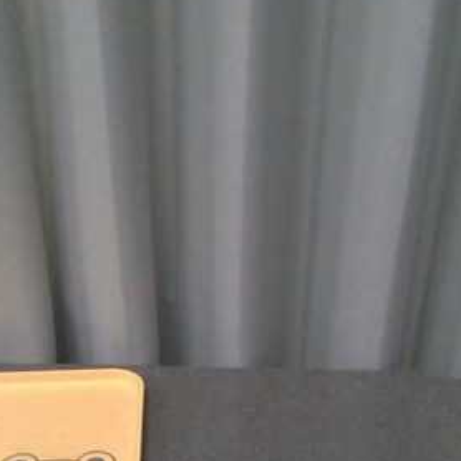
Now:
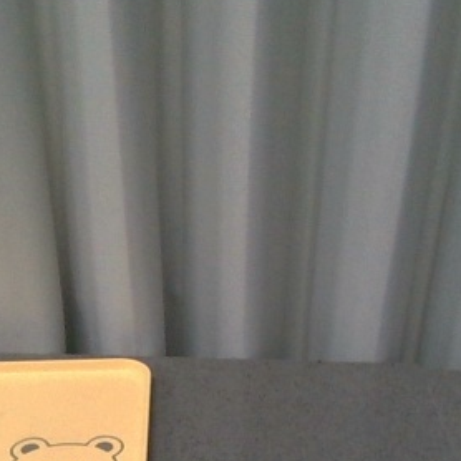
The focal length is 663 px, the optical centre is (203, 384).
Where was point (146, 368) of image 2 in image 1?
[139, 379]
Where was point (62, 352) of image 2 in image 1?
[52, 362]
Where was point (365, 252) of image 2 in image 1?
[364, 258]
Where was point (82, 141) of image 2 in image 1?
[70, 145]
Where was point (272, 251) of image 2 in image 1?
[268, 256]
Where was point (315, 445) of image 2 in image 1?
[314, 459]
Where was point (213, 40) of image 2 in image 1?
[205, 40]
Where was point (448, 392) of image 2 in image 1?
[450, 401]
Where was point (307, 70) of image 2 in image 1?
[303, 70]
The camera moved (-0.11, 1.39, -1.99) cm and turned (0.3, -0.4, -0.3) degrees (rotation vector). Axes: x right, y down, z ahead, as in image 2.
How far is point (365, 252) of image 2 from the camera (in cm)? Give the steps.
In image 1: (364, 258)
Lens distortion: small
Corrected for the turn = (364, 258) rotated by (-0.3, 0.4, 0.3) degrees = (369, 262)
Disparity in y = 262 - 252 = 10 px
Pixels from centre = 262 - 384 = -122 px
Depth = (focal length × move down - pixels from centre × move ahead) / disparity = (663 × 1.39 - (-122) × (-1.99)) / 10 = (921.57 - 242.78) / 10 = 678.79 / 10 = 67.9 cm
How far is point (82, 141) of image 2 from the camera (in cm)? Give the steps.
In image 1: (70, 145)
Lens distortion: small
Corrected for the turn = (70, 145) rotated by (-0.3, 0.4, 0.3) degrees = (76, 149)
Disparity in y = 149 - 141 = 8 px, too small to triangulate
Depth by eye ≈ 62.9 cm
